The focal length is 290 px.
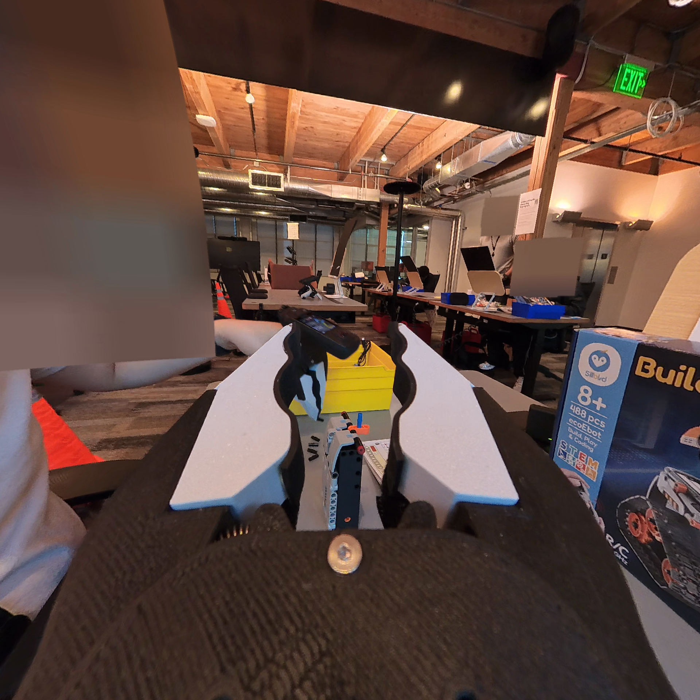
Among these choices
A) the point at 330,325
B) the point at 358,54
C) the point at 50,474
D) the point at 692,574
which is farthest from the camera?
the point at 358,54

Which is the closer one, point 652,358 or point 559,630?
point 559,630

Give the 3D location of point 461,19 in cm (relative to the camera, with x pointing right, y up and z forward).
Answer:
(94.4, 279.8, 248.9)

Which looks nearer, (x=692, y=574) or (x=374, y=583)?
(x=374, y=583)

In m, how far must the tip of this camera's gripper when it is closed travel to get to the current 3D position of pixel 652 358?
0.29

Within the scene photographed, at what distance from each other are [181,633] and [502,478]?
6.4 centimetres

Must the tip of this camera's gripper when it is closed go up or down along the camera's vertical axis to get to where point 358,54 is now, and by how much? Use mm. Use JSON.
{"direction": "up", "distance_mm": 2357}

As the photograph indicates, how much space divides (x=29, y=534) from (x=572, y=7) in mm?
4156

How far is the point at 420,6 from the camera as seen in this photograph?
239.5 centimetres

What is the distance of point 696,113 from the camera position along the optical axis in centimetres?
332.3

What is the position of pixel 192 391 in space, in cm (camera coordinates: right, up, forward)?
(-127.8, -33.2, 238.0)

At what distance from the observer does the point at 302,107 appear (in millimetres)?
4577

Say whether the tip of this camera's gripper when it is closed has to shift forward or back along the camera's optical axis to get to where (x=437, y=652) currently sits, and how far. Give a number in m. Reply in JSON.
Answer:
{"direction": "back", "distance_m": 0.113}

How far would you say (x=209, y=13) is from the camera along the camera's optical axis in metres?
2.16

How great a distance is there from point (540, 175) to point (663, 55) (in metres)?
1.65

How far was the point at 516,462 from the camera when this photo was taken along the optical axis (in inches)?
2.76

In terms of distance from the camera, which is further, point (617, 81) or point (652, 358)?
point (617, 81)

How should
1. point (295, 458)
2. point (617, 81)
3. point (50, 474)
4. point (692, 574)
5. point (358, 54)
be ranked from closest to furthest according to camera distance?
point (295, 458) → point (692, 574) → point (50, 474) → point (358, 54) → point (617, 81)

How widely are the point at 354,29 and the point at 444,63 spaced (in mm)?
815

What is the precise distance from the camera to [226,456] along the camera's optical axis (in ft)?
0.23

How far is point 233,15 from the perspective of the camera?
2.19 metres

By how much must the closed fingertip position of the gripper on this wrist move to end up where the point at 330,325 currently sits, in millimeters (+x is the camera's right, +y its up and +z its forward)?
(-26, 21, 266)

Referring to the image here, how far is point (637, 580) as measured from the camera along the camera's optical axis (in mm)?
283

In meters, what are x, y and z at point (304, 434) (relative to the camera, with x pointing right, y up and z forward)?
(-0.080, -0.148, 0.513)

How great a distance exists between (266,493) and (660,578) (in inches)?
15.63

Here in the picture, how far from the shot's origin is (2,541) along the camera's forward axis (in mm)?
249

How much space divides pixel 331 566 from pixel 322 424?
0.51m
